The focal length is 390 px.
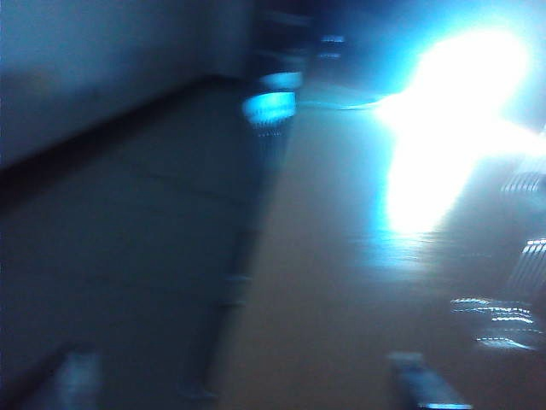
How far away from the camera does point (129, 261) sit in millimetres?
1427

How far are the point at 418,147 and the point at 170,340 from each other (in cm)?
86.7

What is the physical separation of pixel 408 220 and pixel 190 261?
1.050 meters

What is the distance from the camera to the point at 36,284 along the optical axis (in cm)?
124.7

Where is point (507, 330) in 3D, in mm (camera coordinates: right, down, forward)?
(234, 129, 401)

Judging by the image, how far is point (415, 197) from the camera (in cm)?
68.6

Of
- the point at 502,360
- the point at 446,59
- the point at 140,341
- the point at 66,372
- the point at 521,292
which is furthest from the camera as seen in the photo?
the point at 446,59

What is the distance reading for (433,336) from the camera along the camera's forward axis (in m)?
0.378

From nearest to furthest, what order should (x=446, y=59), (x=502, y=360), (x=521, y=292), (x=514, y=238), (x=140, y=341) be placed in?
(x=502, y=360), (x=521, y=292), (x=514, y=238), (x=140, y=341), (x=446, y=59)

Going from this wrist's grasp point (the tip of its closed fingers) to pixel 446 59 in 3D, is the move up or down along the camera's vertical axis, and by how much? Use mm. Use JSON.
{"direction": "up", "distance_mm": 623}

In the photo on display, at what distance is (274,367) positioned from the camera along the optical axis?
317 millimetres

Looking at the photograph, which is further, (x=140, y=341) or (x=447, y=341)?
(x=140, y=341)

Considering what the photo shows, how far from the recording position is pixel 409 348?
1.178ft

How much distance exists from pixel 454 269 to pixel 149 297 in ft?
3.418

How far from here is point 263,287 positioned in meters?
0.409

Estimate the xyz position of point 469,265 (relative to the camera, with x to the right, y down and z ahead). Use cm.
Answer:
(24.8, 7.7, 50.9)

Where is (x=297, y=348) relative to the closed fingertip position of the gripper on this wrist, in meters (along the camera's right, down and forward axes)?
(0.024, 0.086, 0.244)

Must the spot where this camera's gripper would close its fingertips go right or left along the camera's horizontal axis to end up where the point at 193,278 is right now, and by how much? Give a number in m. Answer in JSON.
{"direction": "left", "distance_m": 0.304}

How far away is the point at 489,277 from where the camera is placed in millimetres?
491

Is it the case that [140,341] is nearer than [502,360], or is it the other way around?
[502,360]

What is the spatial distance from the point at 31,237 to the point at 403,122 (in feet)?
4.527

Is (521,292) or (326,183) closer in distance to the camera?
(521,292)

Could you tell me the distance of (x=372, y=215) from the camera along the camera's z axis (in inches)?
23.73

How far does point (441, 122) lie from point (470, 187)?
498 mm

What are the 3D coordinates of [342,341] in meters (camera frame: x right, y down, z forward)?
(0.057, 0.123, 0.355)

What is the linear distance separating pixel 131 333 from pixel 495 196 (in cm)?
100.7

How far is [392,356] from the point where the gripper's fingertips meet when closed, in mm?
292
